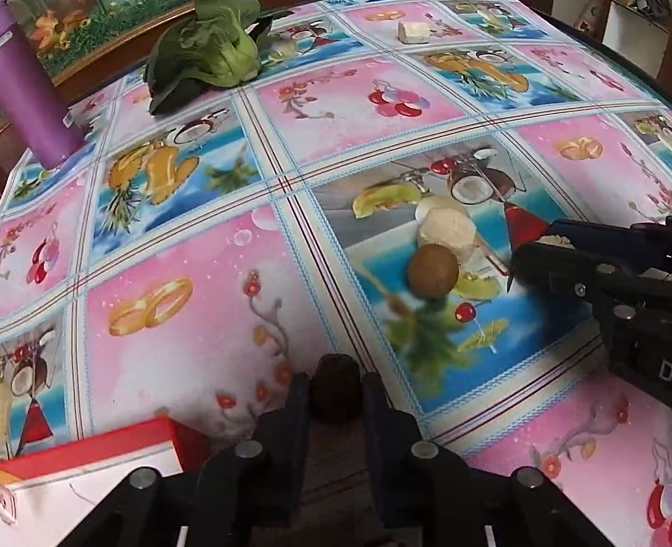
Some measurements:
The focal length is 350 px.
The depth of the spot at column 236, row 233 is 17 centimetres.
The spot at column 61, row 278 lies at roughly 18 centimetres from the camera.
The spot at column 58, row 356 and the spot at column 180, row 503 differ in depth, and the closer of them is the spot at column 180, row 503.
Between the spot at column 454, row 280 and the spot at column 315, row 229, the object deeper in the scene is the spot at column 315, row 229.
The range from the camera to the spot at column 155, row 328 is 15 centimetres.
